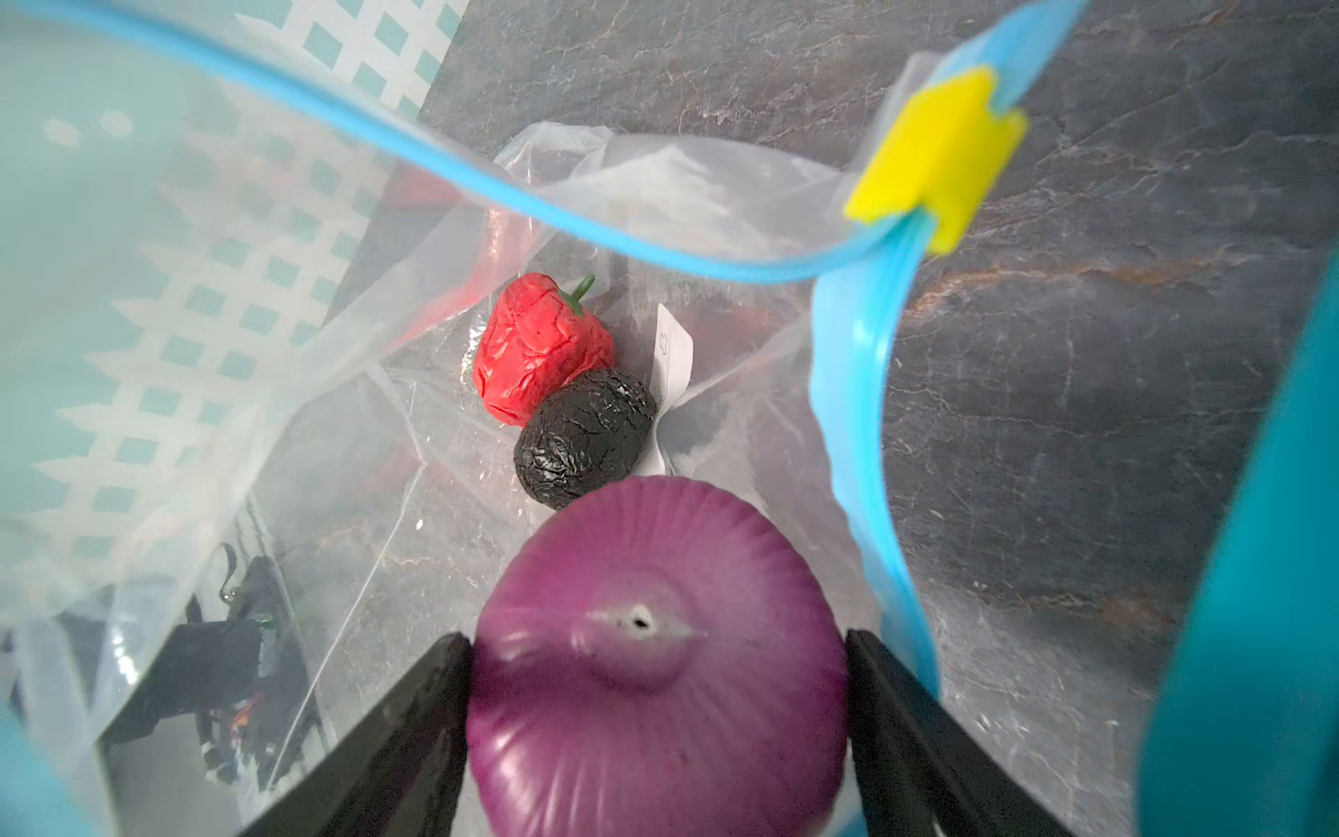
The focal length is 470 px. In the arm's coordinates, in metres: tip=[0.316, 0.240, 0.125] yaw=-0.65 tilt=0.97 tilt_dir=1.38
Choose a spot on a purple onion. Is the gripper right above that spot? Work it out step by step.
Purple onion: at (653, 724)
Going straight down, the gripper lands at: (652, 667)
Gap right in the image ≈ 0.011 m
Gap up in the image ≈ -0.005 m
Image right, in the arm's axes = (cos(yaw), sin(yaw)) = (cos(-0.65), sin(-0.65)) = (0.796, -0.605)
Image up, in the arm's axes = (-sin(yaw), cos(yaw)) = (0.605, 0.796)
Move = gap right × image right + gap up × image up = 0.011 × (0.796, -0.605) + (-0.005) × (0.605, 0.796) = (0.006, -0.011) m
New position = tip + move = (0.316, 0.240) + (0.006, -0.011) = (0.322, 0.229) m
Length of the move = √(0.006² + (-0.011)²) = 0.013 m
Lined up (within 0.02 m)? 0.013 < 0.02, so yes
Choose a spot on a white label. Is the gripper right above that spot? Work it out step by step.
White label: at (674, 354)
Going straight down, the gripper lands at: (652, 667)
Gap right in the image ≈ -0.047 m (measured parallel to the ground, though from here the point appears right of the landing spot)
Gap up in the image ≈ 0.116 m
Image right, in the arm's axes = (cos(yaw), sin(yaw)) = (cos(-0.65), sin(-0.65)) = (0.796, -0.605)
Image up, in the arm's axes = (-sin(yaw), cos(yaw)) = (0.605, 0.796)
Move = gap right × image right + gap up × image up = -0.047 × (0.796, -0.605) + 0.116 × (0.605, 0.796) = (0.033, 0.121) m
New position = tip + move = (0.316, 0.240) + (0.033, 0.121) = (0.349, 0.361) m
Length of the move = √(0.033² + 0.121²) = 0.125 m
Lined up (within 0.02 m)? 0.125 ≥ 0.02, so no
